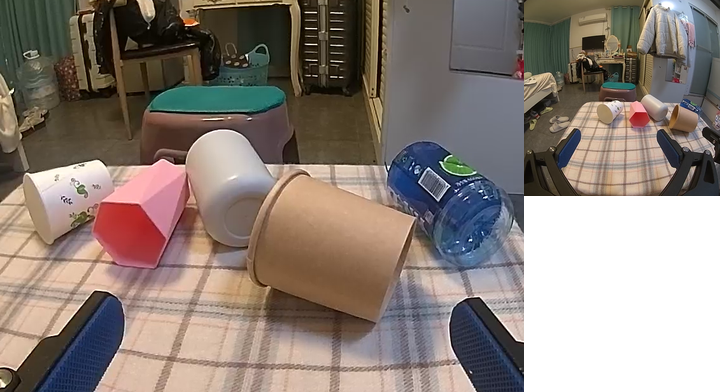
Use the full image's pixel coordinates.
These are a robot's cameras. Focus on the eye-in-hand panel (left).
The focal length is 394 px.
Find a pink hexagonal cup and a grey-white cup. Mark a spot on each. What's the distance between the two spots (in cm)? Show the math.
Pink hexagonal cup: pixel (143, 221), depth ≈ 28.6 cm
Grey-white cup: pixel (226, 195), depth ≈ 29.9 cm
Difference in the image plane ≈ 6.6 cm
Depth difference = 29.9 − 28.6 = 1.3 cm
Total distance = √(difference in the image plane² + depth difference²) = √(6.6² + 1.3²) = 6.7 cm
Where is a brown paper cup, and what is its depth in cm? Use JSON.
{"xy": [328, 246], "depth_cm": 22.6}
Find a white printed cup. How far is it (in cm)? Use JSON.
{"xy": [67, 198], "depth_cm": 32.1}
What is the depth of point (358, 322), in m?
0.25
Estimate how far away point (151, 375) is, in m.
0.21
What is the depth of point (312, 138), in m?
1.84
